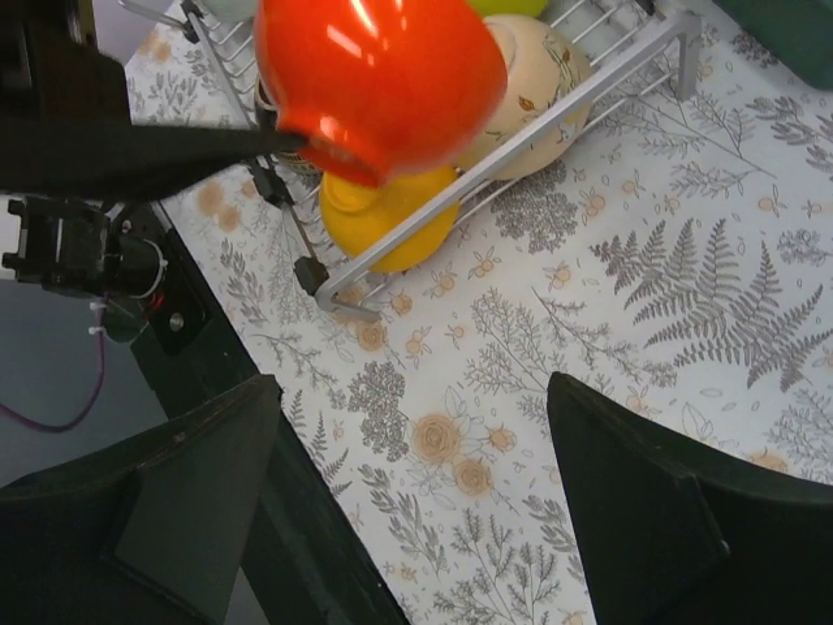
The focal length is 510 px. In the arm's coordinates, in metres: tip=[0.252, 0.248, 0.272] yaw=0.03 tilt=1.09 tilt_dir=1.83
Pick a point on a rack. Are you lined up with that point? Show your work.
Rack: at (631, 48)
Spot straight below the gripper: (555, 398)
Offset right in the image: about 0.069 m
Offset up in the image: about 0.197 m
Image right, in the arm's axes = (cos(yaw), sin(yaw)) = (cos(0.03), sin(0.03)) = (1.000, 0.030)
Image up, in the arm's axes = (-sin(yaw), cos(yaw)) = (-0.030, 1.000)
Move = offset right * image right + offset up * image up = 0.069 * (1.000, 0.030) + 0.197 * (-0.030, 1.000) = (0.063, 0.199) m
New position = tip + move = (0.252, 0.248) + (0.063, 0.199) = (0.315, 0.447) m
Distance to move = sqrt(0.063^2 + 0.199^2) = 0.209 m
Lined up (within 0.02 m)? 0.209 >= 0.02, so no
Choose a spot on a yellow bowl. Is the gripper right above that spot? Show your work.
Yellow bowl: at (357, 214)
Spot straight below the gripper: (555, 398)
Offset right in the image: about -0.110 m
Offset up in the image: about 0.123 m
Image right, in the arm's axes = (cos(yaw), sin(yaw)) = (cos(0.03), sin(0.03)) = (1.000, 0.030)
Image up, in the arm's axes = (-sin(yaw), cos(yaw)) = (-0.030, 1.000)
Move = offset right * image right + offset up * image up = -0.110 * (1.000, 0.030) + 0.123 * (-0.030, 1.000) = (-0.114, 0.120) m
New position = tip + move = (0.252, 0.248) + (-0.114, 0.120) = (0.138, 0.368) m
Distance to move = sqrt((-0.114)^2 + 0.120^2) = 0.166 m
Lined up (within 0.02 m)? 0.166 >= 0.02, so no
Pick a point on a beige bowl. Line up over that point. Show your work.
Beige bowl: at (544, 65)
Spot straight below the gripper: (555, 398)
Offset right in the image: about 0.020 m, ignoring height (the point only appears left of the landing spot because of the viewpoint)
Offset up in the image: about 0.198 m
Image right, in the arm's axes = (cos(yaw), sin(yaw)) = (cos(0.03), sin(0.03)) = (1.000, 0.030)
Image up, in the arm's axes = (-sin(yaw), cos(yaw)) = (-0.030, 1.000)
Move = offset right * image right + offset up * image up = 0.020 * (1.000, 0.030) + 0.198 * (-0.030, 1.000) = (0.014, 0.199) m
New position = tip + move = (0.252, 0.248) + (0.014, 0.199) = (0.266, 0.447) m
Distance to move = sqrt(0.014^2 + 0.199^2) = 0.199 m
Lined up to begin with (within 0.02 m)? 0.199 >= 0.02, so no
